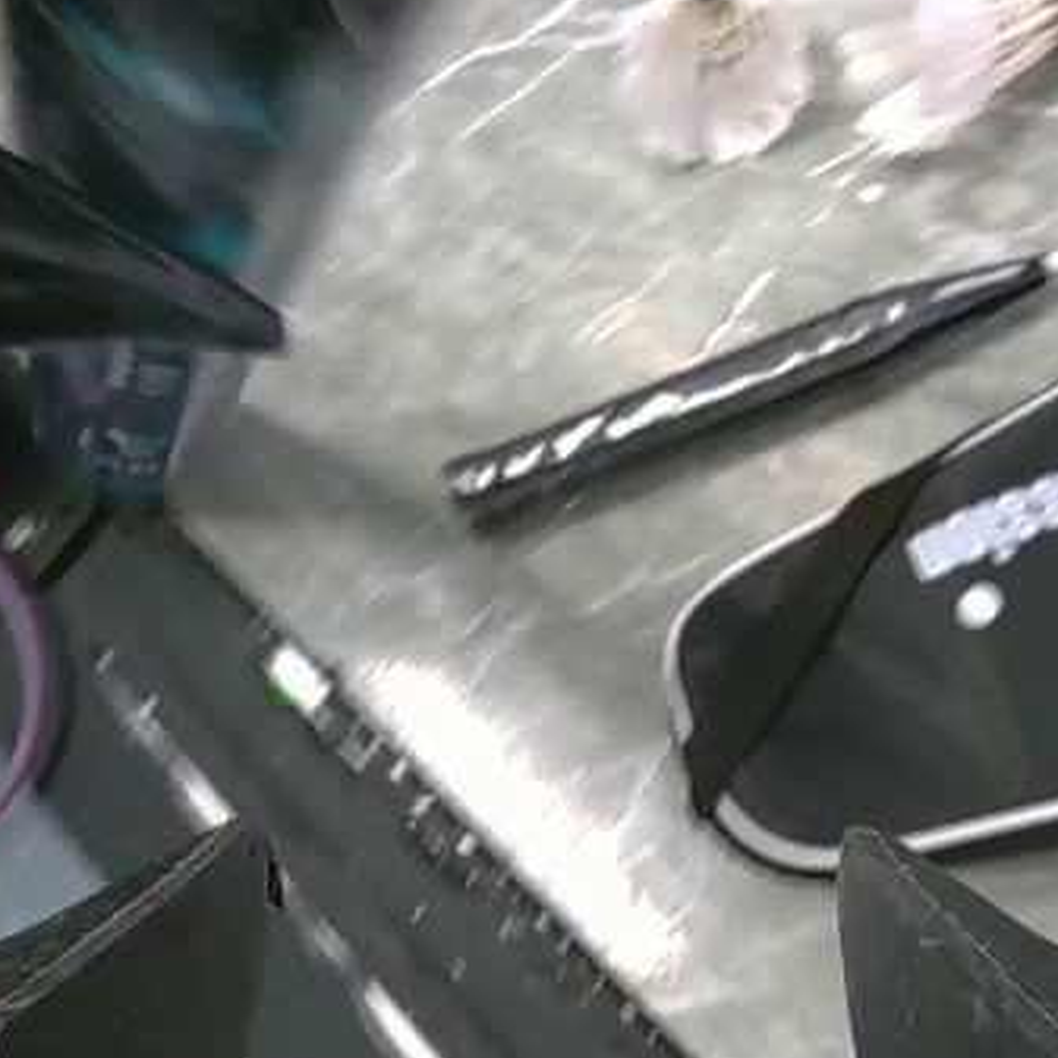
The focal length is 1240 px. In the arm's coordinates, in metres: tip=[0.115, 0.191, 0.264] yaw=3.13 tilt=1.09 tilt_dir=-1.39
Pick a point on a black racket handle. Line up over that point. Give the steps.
Black racket handle: at (571, 455)
Going straight down, the gripper lands at: (858, 902)
Error right in the image: about -0.087 m
Error up in the image: about 0.148 m
Image right, in the arm's axes = (cos(yaw), sin(yaw)) = (cos(3.13), sin(3.13)) = (-1.000, 0.012)
Image up, in the arm's axes = (-sin(yaw), cos(yaw)) = (-0.012, -1.000)
Move = error right * image right + error up * image up = -0.087 * (-1.000, 0.012) + 0.148 * (-0.012, -1.000) = (0.085, -0.149) m
Goal = tip + move = (0.115, 0.191) + (0.085, -0.149) = (0.200, 0.042) m
Distance to move = sqrt(0.085^2 + (-0.149)^2) = 0.172 m
Lined up already (within 0.02 m)? 0.172 >= 0.02, so no
